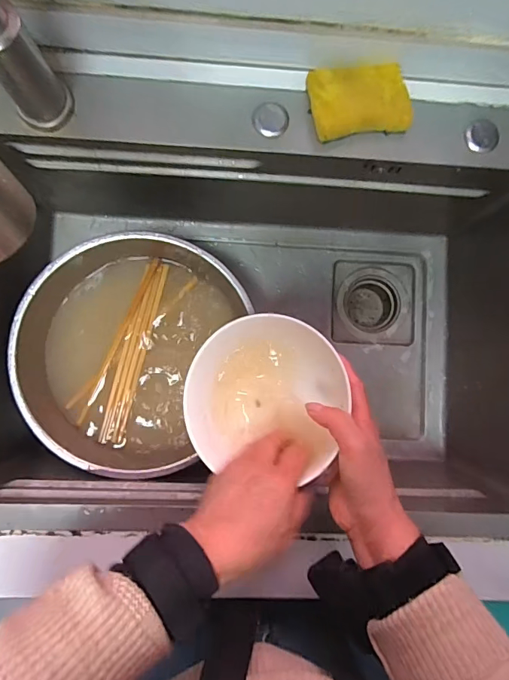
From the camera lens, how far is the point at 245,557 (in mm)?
300

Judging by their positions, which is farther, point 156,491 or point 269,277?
point 269,277

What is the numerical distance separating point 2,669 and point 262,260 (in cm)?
52.3

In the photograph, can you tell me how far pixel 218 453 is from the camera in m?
0.40

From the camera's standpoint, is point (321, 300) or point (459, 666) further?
point (321, 300)

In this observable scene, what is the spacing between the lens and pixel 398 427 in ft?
2.15

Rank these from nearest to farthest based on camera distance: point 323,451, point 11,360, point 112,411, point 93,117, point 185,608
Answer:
point 185,608 → point 323,451 → point 93,117 → point 11,360 → point 112,411

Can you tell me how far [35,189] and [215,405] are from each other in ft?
1.16

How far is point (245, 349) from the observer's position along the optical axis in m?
0.44

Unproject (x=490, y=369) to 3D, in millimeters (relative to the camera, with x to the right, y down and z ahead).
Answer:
(300, 37, 549)

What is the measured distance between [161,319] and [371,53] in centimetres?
37.8

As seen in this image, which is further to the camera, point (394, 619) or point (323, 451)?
point (323, 451)

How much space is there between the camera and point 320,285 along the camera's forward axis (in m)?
0.65

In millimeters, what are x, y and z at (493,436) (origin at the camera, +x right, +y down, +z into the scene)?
(300, 121, 542)

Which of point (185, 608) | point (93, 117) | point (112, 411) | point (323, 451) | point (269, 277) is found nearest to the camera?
point (185, 608)

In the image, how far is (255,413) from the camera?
1.447ft

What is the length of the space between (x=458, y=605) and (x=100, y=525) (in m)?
0.31

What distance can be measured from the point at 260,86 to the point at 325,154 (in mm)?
97

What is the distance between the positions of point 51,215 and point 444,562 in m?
0.62

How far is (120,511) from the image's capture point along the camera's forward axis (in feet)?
1.38

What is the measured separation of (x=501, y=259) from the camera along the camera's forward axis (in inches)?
20.94

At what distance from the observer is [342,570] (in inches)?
14.19

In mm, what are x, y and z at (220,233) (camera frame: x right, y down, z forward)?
(-50, -159, 645)
